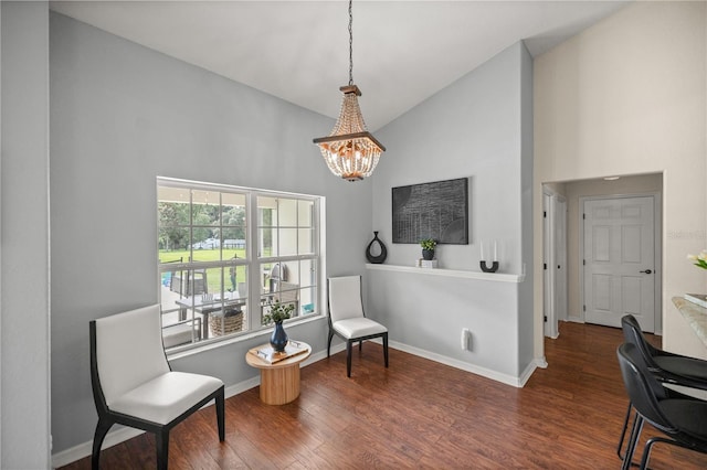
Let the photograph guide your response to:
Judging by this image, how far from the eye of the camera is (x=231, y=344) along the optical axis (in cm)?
288

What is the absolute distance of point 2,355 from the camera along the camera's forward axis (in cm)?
139

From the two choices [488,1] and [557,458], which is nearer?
[557,458]

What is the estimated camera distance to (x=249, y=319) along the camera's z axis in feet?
10.2

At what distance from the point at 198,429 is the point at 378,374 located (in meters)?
1.75

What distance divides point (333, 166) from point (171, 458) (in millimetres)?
2262

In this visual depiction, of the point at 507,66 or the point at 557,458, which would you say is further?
the point at 507,66

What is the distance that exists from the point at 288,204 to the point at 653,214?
5131 millimetres

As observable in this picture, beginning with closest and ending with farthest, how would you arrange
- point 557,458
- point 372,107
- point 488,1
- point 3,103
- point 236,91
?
point 3,103 → point 557,458 → point 488,1 → point 236,91 → point 372,107

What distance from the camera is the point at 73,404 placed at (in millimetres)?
2045

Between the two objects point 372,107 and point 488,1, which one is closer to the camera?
point 488,1

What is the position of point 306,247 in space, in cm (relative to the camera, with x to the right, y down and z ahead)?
(-57, 16, 373)

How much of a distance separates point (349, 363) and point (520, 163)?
2.72 meters

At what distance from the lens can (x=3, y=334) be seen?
1.40 m

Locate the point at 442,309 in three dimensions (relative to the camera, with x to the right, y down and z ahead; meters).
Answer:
(1.05, 0.88, 3.60)

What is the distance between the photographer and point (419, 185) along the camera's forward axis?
386 cm

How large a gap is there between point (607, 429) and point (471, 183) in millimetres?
2439

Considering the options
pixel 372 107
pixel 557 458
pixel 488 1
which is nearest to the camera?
pixel 557 458

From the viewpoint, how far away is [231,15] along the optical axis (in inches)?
86.7

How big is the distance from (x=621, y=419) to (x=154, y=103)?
4.51 metres

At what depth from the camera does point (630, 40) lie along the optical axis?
9.59ft

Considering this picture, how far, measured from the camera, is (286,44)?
2.57m

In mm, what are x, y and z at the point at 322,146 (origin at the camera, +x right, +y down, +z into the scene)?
(-210, -594, 2037)
